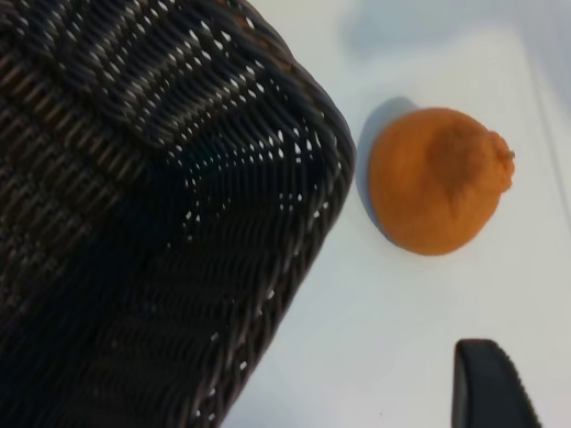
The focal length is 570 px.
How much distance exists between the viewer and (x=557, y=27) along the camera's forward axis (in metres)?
0.339

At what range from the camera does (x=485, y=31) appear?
0.303 metres

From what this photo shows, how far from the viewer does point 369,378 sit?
25.6cm

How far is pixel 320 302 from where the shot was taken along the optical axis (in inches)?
9.50

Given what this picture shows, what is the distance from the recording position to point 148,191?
20.6cm

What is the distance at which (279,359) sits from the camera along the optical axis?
0.230m

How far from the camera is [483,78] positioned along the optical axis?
30.1 cm

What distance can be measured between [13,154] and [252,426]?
130 mm

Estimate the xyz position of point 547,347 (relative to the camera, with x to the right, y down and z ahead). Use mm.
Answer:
(153, 78, 332)

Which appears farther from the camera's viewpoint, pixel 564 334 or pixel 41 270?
pixel 564 334

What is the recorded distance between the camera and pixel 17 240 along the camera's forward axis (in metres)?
0.186

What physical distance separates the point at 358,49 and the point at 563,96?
166 millimetres

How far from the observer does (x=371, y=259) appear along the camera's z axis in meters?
0.257

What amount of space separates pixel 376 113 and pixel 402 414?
0.140m

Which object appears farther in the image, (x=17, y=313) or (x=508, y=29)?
(x=508, y=29)

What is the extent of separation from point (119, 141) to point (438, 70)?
0.165 metres

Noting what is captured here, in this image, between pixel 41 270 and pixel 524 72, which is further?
pixel 524 72

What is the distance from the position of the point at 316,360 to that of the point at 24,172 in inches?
5.23

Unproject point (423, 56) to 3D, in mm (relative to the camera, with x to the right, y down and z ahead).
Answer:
(68, -78, 277)

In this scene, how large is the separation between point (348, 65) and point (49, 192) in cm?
13.5

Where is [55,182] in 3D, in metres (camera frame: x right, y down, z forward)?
(-0.076, -0.010, 0.191)
